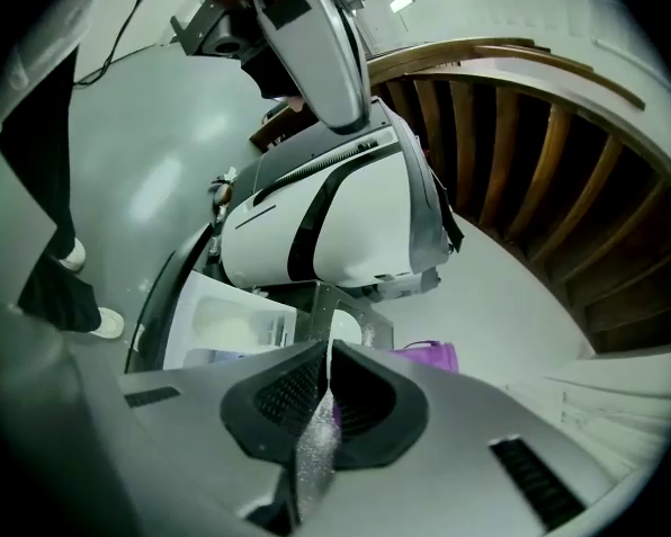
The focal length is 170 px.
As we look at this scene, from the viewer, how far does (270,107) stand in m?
1.316

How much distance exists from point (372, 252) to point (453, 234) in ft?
1.014

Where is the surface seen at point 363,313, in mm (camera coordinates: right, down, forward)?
(61, 100, 369)

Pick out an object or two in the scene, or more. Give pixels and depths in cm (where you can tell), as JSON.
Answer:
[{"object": "plastic scoop", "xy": [314, 429]}, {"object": "white washing machine", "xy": [334, 222], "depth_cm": 45.1}, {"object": "purple tub", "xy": [430, 357], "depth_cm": 20.7}, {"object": "drawer", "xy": [227, 328], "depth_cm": 17.9}]

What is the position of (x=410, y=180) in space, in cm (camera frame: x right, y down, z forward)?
(18.4, -21.2, 36.4)

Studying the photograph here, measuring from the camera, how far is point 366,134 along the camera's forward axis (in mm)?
420

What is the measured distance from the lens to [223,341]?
169 millimetres

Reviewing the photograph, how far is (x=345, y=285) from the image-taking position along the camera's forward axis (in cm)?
64.2

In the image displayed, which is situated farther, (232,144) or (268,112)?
(268,112)

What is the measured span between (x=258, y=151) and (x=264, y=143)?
0.081 metres

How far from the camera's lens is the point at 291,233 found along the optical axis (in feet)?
1.615

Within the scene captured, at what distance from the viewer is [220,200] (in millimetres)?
790

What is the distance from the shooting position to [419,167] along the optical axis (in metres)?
0.378

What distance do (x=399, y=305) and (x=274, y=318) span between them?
1.541m

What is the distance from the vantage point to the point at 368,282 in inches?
24.52

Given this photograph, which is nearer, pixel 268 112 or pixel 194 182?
pixel 194 182

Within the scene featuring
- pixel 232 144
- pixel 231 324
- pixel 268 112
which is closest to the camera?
pixel 231 324

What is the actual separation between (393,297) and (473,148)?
4.275 ft
